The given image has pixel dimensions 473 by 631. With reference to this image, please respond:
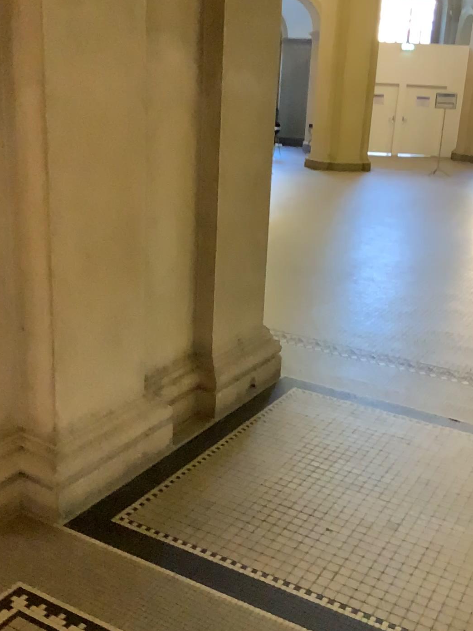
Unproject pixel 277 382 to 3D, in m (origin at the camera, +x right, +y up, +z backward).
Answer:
(0.23, -0.37, -4.02)

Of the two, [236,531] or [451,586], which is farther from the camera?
[236,531]

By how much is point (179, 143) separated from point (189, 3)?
581 mm

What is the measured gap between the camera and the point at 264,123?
3.60 m

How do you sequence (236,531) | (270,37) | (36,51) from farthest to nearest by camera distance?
1. (270,37)
2. (236,531)
3. (36,51)

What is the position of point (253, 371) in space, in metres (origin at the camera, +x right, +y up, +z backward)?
(0.09, -0.30, -3.86)

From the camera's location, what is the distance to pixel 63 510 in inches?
106

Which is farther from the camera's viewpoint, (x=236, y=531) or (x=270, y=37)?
(x=270, y=37)

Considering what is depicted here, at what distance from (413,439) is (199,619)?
161cm

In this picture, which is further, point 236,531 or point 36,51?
point 236,531

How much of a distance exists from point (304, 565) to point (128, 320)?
121 centimetres

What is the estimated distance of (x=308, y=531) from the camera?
267 centimetres

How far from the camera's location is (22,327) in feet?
8.70

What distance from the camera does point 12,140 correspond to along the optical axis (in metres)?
2.47

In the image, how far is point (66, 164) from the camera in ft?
8.16

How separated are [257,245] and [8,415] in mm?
1661

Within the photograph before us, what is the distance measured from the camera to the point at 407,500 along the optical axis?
2.90 m

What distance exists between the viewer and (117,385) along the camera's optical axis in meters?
3.00

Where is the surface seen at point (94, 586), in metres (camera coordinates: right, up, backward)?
(-0.46, -0.87, -2.32)

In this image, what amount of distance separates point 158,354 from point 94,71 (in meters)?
1.28

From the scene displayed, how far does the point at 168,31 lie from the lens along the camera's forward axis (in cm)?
298

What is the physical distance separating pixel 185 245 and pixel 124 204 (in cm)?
57

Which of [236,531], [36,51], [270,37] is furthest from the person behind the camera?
[270,37]
